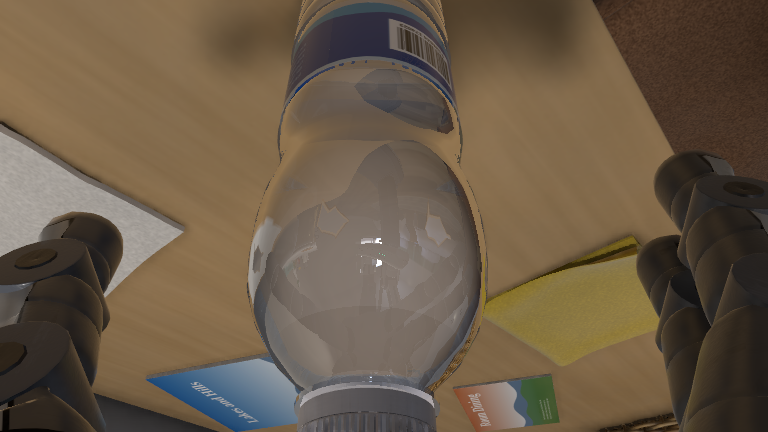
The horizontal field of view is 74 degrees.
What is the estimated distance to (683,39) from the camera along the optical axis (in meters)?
0.56

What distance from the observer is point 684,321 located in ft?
0.33

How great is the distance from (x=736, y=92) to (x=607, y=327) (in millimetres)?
372

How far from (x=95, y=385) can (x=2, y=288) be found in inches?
20.88

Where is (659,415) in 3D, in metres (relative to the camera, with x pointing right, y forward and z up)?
(0.340, 0.624, -0.246)

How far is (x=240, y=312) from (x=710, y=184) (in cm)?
39.2

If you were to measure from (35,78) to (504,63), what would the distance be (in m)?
0.24

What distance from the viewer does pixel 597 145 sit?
0.30 meters

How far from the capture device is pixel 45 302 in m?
0.09

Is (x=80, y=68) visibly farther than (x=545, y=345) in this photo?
No

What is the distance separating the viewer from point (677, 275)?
4.42 inches

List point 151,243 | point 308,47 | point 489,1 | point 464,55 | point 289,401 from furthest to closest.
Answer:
point 289,401 > point 151,243 > point 464,55 > point 489,1 > point 308,47

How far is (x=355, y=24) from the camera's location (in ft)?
0.54

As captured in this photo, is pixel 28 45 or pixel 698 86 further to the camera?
pixel 698 86

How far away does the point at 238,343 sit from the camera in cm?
47.4

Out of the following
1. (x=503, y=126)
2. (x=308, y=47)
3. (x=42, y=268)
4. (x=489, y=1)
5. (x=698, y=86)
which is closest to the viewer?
(x=42, y=268)

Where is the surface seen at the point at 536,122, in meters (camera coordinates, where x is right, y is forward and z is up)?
(0.085, 0.283, 0.052)

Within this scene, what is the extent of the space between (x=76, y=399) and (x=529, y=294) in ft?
1.20

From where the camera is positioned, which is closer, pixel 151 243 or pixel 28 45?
pixel 28 45

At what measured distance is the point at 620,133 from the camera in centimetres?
28.9

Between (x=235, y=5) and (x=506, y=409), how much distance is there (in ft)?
1.75

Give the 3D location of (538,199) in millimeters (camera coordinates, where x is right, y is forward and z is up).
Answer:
(101, 330, 11)

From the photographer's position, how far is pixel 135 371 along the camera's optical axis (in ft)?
1.70
